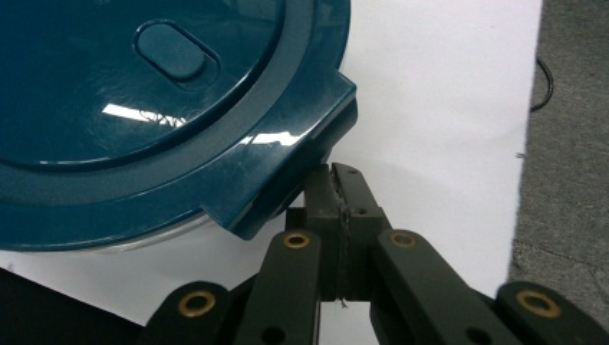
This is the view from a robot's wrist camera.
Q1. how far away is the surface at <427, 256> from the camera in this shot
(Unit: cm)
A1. Approximately 6.8 centimetres.

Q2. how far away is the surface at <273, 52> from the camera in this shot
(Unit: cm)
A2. Approximately 12.6 centimetres.

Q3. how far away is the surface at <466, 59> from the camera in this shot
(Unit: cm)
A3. Approximately 19.3 centimetres.

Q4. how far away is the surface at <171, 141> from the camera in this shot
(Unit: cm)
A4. Approximately 11.4 centimetres.

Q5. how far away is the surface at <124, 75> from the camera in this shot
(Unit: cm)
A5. Approximately 12.2 centimetres.

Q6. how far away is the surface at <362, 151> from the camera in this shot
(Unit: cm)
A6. Approximately 17.2 centimetres.

